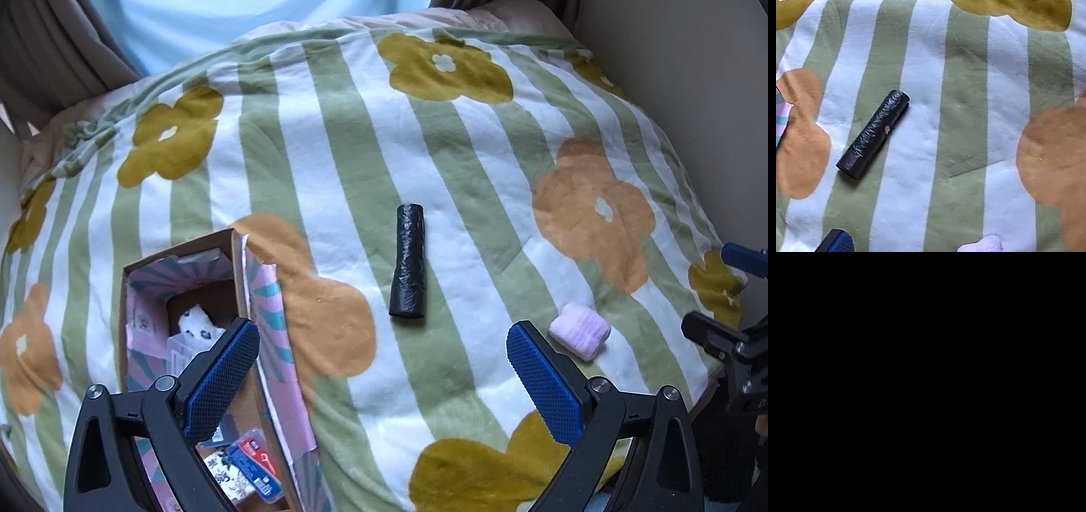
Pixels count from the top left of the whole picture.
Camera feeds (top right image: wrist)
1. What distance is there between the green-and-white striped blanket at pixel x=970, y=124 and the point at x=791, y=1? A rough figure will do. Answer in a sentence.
I'd say 56 centimetres.
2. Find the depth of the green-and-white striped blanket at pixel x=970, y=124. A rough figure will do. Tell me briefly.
Roughly 41 centimetres.
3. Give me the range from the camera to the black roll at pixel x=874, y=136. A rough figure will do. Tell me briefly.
40 centimetres or so.
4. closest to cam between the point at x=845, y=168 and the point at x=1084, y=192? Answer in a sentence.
It looks like the point at x=1084, y=192 is nearer.
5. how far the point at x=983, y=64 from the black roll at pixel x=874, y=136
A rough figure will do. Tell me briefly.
~21 centimetres
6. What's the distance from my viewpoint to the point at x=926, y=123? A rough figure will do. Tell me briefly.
Somewhere near 42 centimetres.
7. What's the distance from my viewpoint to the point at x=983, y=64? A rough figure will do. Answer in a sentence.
I'd estimate 45 centimetres.
